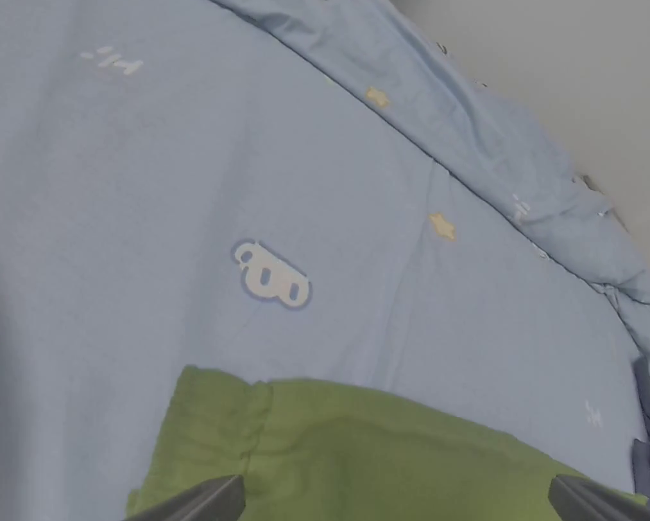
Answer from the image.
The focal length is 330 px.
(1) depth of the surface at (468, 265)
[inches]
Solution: 12.1 inches.
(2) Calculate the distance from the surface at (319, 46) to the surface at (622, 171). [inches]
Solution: 57.6 inches.
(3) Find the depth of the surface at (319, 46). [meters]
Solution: 0.372 meters.
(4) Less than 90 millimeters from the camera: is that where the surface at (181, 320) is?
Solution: No.
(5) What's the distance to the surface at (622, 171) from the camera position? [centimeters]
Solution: 108.1 centimeters.
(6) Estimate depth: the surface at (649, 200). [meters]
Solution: 1.083 meters.
